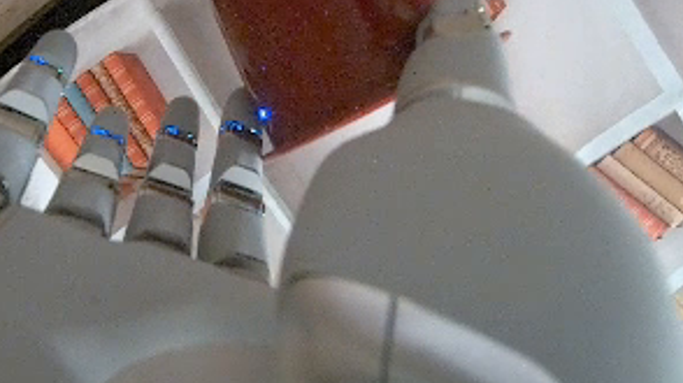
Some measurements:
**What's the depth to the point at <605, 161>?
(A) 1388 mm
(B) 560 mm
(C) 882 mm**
B

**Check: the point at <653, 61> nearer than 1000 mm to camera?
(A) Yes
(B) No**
A

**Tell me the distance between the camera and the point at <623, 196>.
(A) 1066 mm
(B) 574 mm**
B

